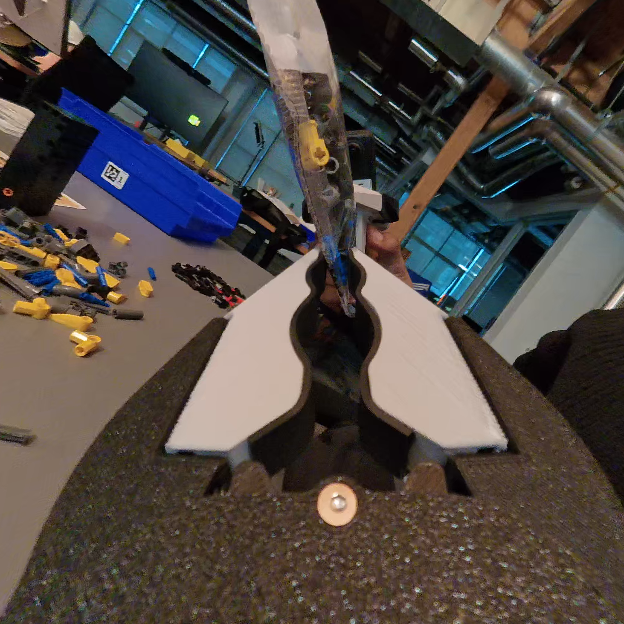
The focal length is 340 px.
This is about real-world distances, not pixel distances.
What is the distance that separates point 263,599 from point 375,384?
0.041m

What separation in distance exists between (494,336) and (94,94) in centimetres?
338.8

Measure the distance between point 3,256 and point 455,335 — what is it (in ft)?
1.033

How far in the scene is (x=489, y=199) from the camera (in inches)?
167.80

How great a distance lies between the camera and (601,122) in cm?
205.0

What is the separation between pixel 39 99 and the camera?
1761mm

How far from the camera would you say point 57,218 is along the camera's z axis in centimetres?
38.4

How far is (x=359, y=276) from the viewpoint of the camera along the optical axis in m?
0.116

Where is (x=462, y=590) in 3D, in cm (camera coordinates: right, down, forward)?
(1.9, 3.5, 4.5)

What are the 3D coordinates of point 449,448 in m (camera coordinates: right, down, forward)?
(0.026, 0.025, 0.064)

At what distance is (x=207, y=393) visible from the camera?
78mm

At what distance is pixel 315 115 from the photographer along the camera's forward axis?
0.319 ft

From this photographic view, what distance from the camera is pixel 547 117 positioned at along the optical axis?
2.162 metres

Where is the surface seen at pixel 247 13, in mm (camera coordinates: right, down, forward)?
(-888, -4270, 4634)

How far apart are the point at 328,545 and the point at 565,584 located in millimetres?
31

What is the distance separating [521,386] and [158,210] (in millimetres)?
625

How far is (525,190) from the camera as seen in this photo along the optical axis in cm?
392.6
